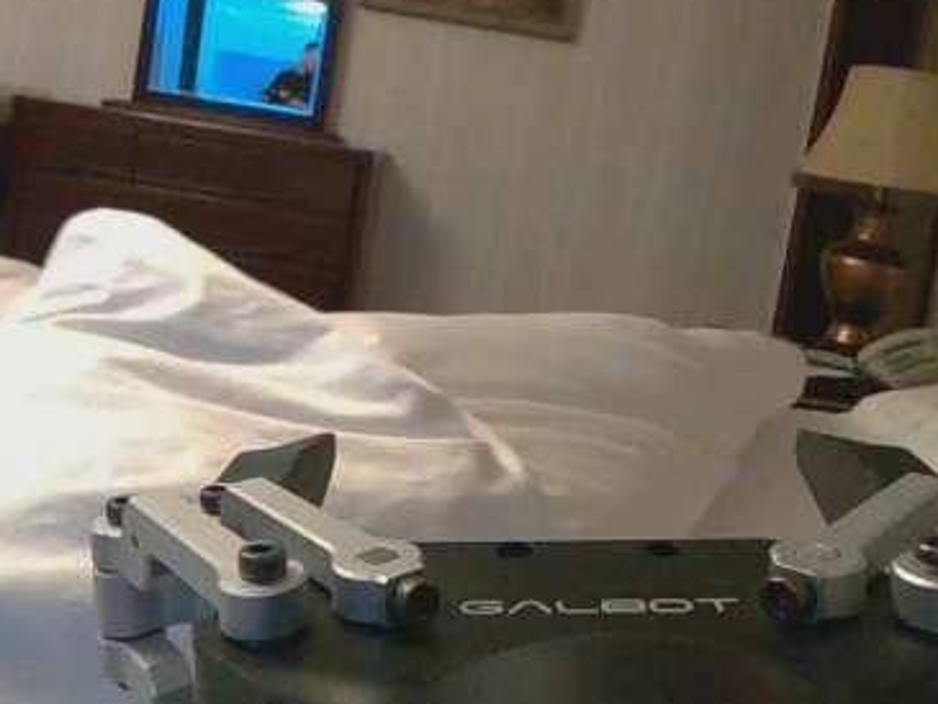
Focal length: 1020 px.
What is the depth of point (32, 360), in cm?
57.2
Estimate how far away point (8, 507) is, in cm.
43.5
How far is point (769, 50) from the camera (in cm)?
381.0
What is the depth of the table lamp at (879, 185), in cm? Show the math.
Actual size ≈ 57.5 cm
Edge pixels: (863, 69), (896, 297)
Apparent size = √((896 − 863)² + (297 − 69)²) = 230 px
Depth = focal length × actual size / apparent size = 1020 × 57.5 / 230 = 255.0 cm
